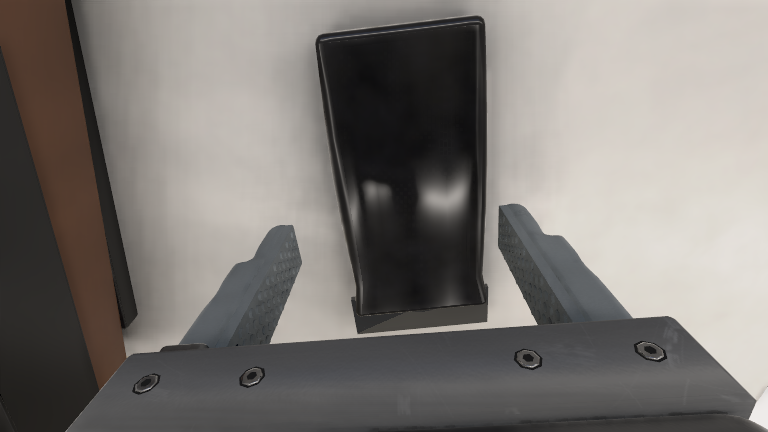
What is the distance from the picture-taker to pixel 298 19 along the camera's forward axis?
0.499 feet

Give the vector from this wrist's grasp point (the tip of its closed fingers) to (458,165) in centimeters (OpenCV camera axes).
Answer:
(2.6, -3.0, -0.4)

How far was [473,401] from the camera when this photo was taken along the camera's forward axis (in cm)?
6.0

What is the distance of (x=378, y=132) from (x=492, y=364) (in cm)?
10.7

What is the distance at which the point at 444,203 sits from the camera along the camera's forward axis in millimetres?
167

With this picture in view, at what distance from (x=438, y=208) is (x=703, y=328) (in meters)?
0.194

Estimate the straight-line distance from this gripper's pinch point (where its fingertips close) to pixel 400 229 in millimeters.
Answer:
10

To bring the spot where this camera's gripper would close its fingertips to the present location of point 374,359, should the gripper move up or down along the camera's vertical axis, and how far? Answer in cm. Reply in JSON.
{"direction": "down", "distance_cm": 1.9}

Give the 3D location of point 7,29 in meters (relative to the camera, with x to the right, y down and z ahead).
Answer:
(-0.120, -0.059, 0.120)

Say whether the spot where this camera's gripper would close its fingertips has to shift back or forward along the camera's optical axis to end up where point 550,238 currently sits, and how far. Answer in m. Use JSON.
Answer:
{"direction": "back", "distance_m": 0.037}

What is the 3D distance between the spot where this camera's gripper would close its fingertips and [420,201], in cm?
1.8

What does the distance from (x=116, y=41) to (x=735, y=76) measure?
0.263m

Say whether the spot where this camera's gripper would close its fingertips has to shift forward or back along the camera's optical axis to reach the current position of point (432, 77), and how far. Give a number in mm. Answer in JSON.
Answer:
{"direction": "back", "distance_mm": 20}

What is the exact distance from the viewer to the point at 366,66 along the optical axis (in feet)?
0.462

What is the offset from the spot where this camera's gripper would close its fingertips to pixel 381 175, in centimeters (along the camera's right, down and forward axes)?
(-0.6, -2.6, -0.3)

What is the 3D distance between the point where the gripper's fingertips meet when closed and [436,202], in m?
0.023

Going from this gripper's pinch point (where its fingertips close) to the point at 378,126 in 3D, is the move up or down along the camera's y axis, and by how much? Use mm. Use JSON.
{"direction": "up", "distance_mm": 44}

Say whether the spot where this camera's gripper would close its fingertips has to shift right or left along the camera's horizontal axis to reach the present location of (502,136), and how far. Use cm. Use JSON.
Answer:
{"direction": "right", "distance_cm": 5.0}

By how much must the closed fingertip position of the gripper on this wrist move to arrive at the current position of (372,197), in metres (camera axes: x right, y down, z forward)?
(-0.010, -0.016, 0.002)

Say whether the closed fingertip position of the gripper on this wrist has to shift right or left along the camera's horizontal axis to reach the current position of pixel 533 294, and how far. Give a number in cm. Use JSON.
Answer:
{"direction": "right", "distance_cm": 4.2}
